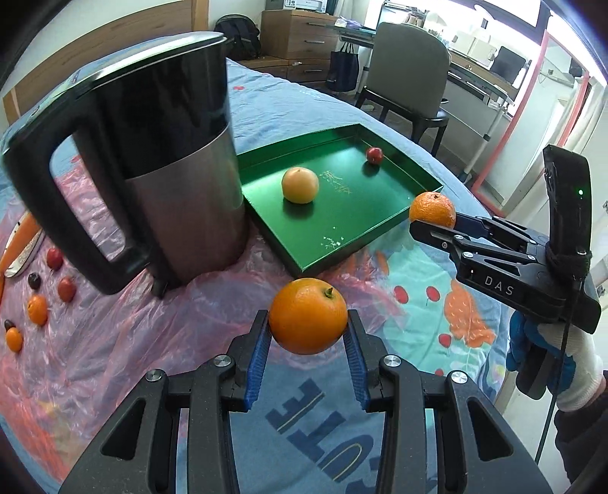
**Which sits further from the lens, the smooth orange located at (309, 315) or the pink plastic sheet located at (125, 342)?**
the pink plastic sheet

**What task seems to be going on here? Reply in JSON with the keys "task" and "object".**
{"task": "picking up and moving fruit with grippers", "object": "orange"}

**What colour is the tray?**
The tray is green.

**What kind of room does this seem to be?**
It looks like a bedroom, with a bed in front and a desk and chair behind it.

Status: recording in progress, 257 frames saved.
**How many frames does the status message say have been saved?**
257 frames

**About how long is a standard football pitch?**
A standard football pitch is about 105 metres long.

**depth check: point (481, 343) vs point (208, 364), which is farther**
point (481, 343)

